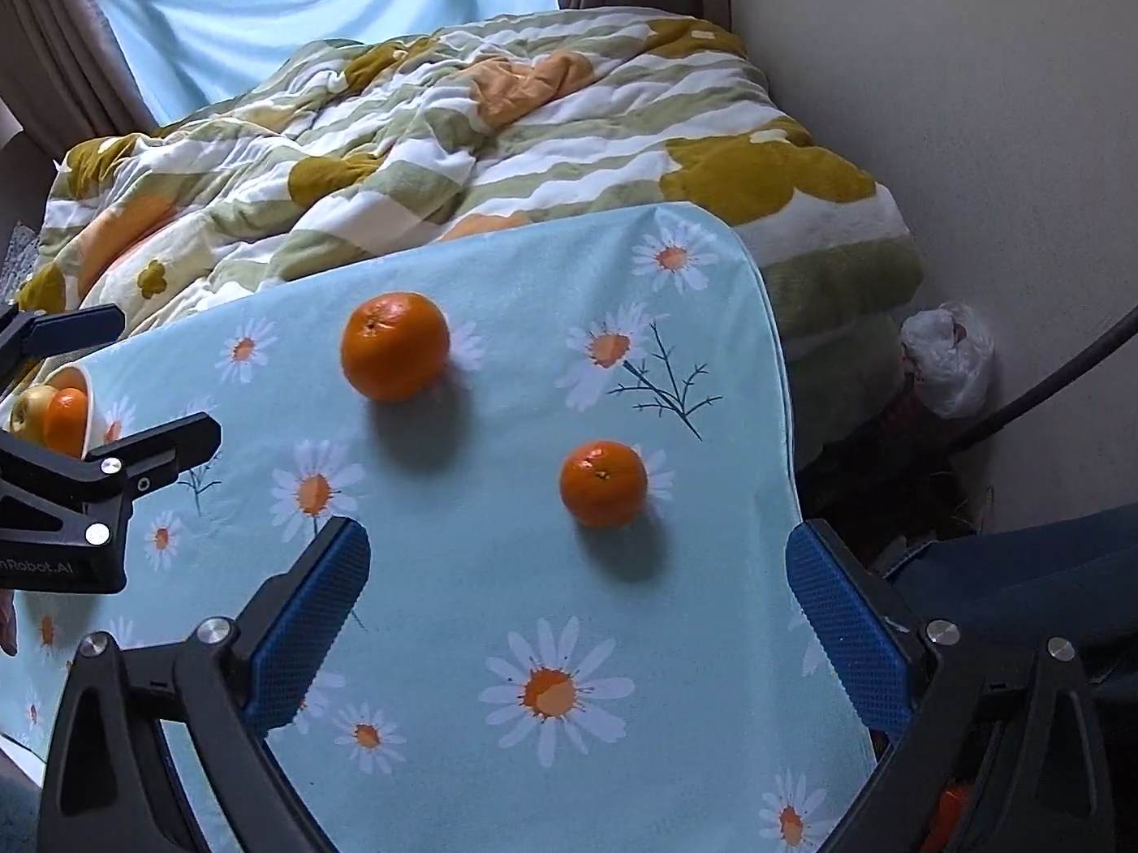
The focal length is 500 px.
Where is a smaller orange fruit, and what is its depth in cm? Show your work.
Pixel: (601, 480)
Opposite edges: (559, 484), (647, 484)
Size in pixels = 647 - 559 = 88 px
Actual size: about 3.6 cm
Distance from the camera = focal length * actual size / size in pixels = 500 * 3.6 / 88 = 20.5 cm
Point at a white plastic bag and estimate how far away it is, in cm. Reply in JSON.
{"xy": [948, 347], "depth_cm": 52.3}
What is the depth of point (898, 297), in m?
0.412
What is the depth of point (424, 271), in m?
0.302
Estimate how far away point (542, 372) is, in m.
0.257
